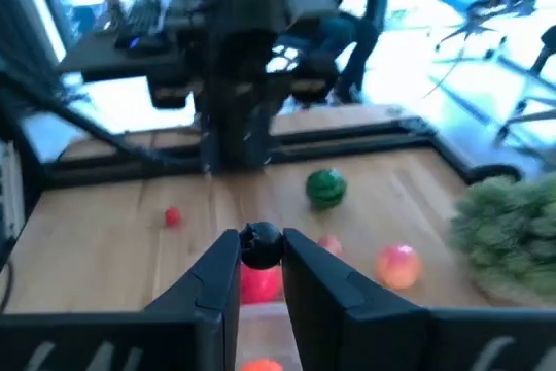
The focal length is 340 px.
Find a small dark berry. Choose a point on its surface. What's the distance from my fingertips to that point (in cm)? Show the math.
Where the fingertips would meet: pixel (265, 244), depth ≈ 10.9 cm
Small dark berry: pixel (259, 240), depth ≈ 9.7 cm
Forward = object depth − fingertip depth = 9.7 − 10.9 = -1.2 cm
Right of the fingertips ≈ -0.3 cm
Down from the fingertips ≈ -0.3 cm
Distance = √(forward² + right² + down²) = √((-1.2)² + (-0.3)² + (-0.3)²) = 1.3 cm
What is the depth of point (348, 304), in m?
0.06
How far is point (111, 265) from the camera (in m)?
0.47
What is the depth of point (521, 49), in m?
2.98
